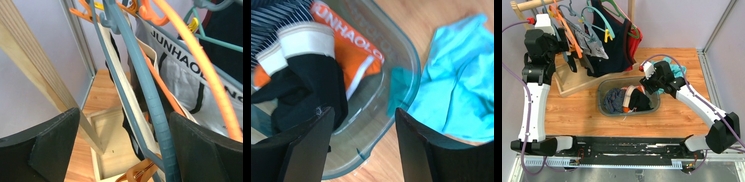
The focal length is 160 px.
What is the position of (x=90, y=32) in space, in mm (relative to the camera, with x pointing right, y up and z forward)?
(-113, 217, 605)

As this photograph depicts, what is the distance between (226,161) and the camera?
0.064m

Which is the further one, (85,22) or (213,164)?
(85,22)

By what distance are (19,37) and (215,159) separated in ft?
0.599

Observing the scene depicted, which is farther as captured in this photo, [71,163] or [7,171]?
[71,163]

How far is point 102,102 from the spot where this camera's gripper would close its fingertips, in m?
0.533

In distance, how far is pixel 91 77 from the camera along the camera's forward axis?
2.476 feet

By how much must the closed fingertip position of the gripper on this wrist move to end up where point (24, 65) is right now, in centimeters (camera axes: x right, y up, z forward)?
(-10.4, 4.7, 2.3)

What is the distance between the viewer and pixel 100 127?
0.607 metres

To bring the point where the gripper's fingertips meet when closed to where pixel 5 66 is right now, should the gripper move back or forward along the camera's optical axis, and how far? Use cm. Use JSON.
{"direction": "forward", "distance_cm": 18.7}

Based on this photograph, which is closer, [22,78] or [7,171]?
[7,171]

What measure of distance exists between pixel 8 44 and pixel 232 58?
1.390 feet

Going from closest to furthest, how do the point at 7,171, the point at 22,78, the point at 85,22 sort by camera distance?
the point at 7,171 → the point at 22,78 → the point at 85,22

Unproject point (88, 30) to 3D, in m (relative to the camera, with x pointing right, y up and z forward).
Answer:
(-0.119, 0.220, 0.600)

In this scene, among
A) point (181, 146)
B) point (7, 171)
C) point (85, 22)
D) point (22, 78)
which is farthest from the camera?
point (85, 22)

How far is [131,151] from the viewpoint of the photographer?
1.802 ft

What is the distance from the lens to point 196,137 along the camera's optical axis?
0.092 meters

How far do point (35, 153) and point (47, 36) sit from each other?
0.440 metres

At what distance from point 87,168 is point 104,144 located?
94 millimetres

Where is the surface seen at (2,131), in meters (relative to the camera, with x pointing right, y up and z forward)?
(-0.254, -0.086, 0.350)

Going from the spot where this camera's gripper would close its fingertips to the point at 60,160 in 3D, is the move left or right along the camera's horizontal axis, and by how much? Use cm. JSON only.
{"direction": "left", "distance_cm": 4.3}

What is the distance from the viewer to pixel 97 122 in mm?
618

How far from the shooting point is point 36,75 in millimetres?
188

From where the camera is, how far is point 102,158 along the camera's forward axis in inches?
21.51

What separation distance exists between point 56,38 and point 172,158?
1.594 ft

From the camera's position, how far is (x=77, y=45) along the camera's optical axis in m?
0.612

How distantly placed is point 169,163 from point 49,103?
1.508ft
